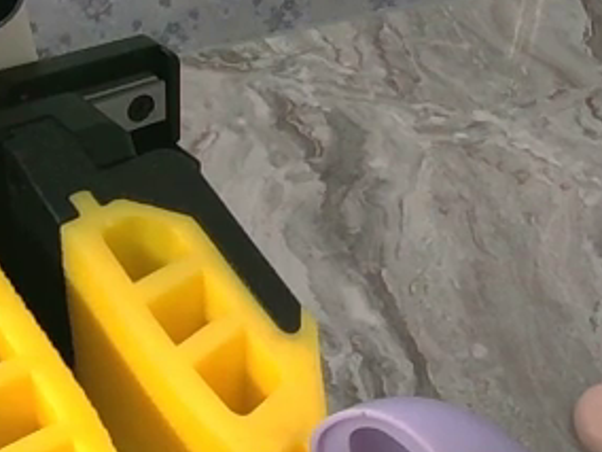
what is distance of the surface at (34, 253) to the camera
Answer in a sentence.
The z-distance from the camera to the surface at (34, 253) is 139 millimetres.
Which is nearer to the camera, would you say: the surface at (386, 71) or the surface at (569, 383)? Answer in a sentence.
Of the surface at (386, 71) and the surface at (569, 383), the shallower in depth is the surface at (569, 383).
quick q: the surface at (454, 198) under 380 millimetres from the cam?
no
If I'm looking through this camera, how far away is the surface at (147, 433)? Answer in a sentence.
From the viewpoint of this photo, the surface at (147, 433) is 127 millimetres away.
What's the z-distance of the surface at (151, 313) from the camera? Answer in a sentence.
The distance from the camera to the surface at (151, 313) is 123 millimetres.
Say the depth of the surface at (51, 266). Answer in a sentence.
The surface at (51, 266) sits 135 millimetres from the camera.
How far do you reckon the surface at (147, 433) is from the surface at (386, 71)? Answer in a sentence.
The surface at (147, 433) and the surface at (386, 71) are 613 millimetres apart.
